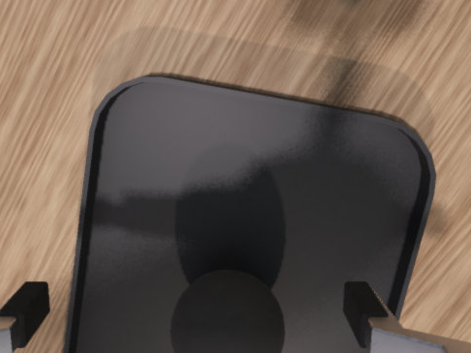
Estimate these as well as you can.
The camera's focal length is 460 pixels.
If the hand keeps moving straight where it points, how far until the fingertips are level with the ball?
[a] 5.2 centimeters
[b] 2.7 centimeters
Answer: [b] 2.7 centimeters
I'm aiming for the tray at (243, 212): left or right from here?
[a] right
[b] left
Answer: [a] right
Report the distance the tray lies ahead of the fingertips along the gripper's heading.
[a] 7.8 centimeters
[b] 3.7 centimeters
Answer: [a] 7.8 centimeters
